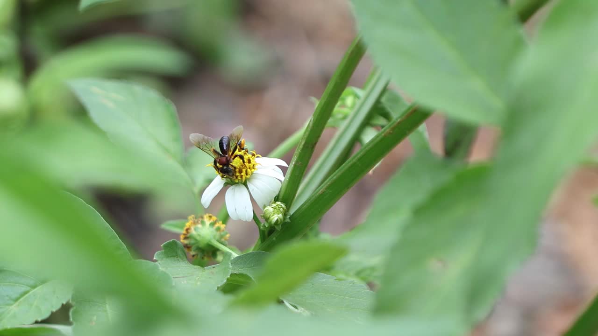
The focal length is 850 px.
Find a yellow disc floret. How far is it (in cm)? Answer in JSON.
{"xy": [203, 235], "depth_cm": 15.3}
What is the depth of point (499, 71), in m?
0.103
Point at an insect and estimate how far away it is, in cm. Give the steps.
Pixel: (224, 148)
Endpoints: (189, 138), (244, 157)
Size in the image = √((244 − 189)² + (157 − 138)²) = 58 px
Physical size ≈ 1.1 cm
Distance = focal length × physical size ÷ size in the image = 850 × 1.1 ÷ 58 = 16.1 cm
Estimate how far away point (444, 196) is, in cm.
9.9
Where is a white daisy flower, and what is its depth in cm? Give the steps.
Pixel: (239, 175)
Endpoints: (195, 133), (267, 205)
Size in the image = √((267 − 195)² + (205 − 133)²) = 102 px
Physical size ≈ 1.8 cm
Distance = focal length × physical size ÷ size in the image = 850 × 1.8 ÷ 102 = 15.0 cm
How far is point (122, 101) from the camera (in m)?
0.167
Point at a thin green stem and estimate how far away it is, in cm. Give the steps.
Pixel: (347, 176)
Endpoints: (260, 249), (422, 108)
Size in the image = √((422 − 260)² + (249 − 108)²) = 215 px
Physical size ≈ 3.3 cm
Distance = focal length × physical size ÷ size in the image = 850 × 3.3 ÷ 215 = 13.0 cm
